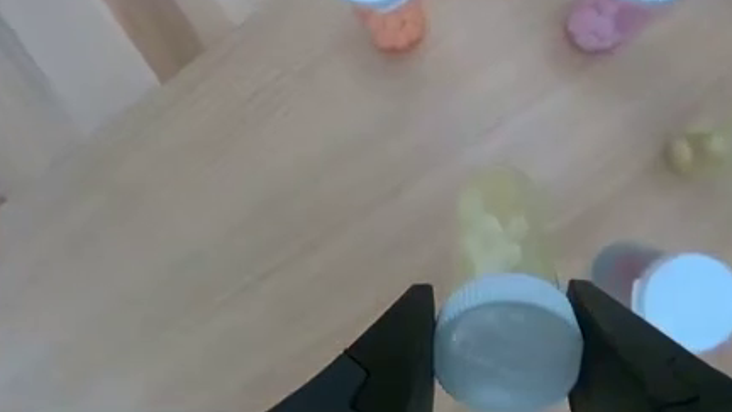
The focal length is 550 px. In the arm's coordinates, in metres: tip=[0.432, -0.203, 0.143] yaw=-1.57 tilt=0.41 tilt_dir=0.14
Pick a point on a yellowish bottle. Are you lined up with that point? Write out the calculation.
Yellowish bottle: pixel (505, 338)
Spot straight below the gripper: (493, 306)
Error right in the picture: about 0.001 m
Error up in the picture: about -0.002 m
Picture right, in the arm's axes = (cos(yaw), sin(yaw)) = (cos(-1.57), sin(-1.57)) = (0.001, -1.000)
Picture up, in the arm's axes = (-sin(yaw), cos(yaw)) = (1.000, 0.001)
Move = error right * picture right + error up * picture up = 0.001 * (0.001, -1.000) + (-0.002) * (1.000, 0.001) = (-0.002, -0.001) m
Goal = tip + move = (0.432, -0.203) + (-0.002, -0.001) = (0.430, -0.204) m
Length of the move = sqrt((-0.002)^2 + (-0.001)^2) = 0.002 m
Lined up (within 0.02 m)? 0.002 < 0.02, so yes
